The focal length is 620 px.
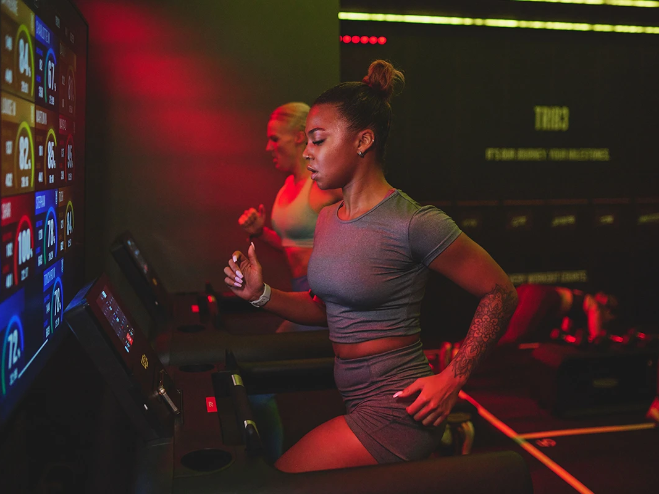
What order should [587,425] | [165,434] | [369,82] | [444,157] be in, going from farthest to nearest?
[444,157] → [587,425] → [369,82] → [165,434]

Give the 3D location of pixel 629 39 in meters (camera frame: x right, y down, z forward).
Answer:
(2.36, -1.63, 4.83)

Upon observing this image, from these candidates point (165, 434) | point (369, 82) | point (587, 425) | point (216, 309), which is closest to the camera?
point (165, 434)

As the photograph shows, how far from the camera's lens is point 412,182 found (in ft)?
15.0

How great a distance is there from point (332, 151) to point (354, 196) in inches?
5.3

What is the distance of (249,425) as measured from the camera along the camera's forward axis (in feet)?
4.22

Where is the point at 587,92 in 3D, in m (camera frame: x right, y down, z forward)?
(2.03, -1.21, 4.81)

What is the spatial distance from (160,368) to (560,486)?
1951 mm

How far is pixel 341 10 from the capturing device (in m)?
4.26

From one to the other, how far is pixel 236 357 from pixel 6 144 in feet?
3.62

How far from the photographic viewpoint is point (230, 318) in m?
3.04

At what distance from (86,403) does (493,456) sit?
4.33 ft

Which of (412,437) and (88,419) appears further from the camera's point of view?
(88,419)

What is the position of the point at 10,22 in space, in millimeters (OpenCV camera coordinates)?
(-687, -483, 1336)

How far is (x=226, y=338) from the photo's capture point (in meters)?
2.23

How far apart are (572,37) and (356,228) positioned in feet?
13.0

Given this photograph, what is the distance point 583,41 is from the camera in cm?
476

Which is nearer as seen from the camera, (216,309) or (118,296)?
(118,296)

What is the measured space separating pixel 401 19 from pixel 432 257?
10.9 feet

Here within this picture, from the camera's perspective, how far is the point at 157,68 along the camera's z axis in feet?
11.7

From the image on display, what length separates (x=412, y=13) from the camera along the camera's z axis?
4387 millimetres

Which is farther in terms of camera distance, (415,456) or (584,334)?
(584,334)

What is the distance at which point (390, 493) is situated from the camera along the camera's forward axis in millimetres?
1227
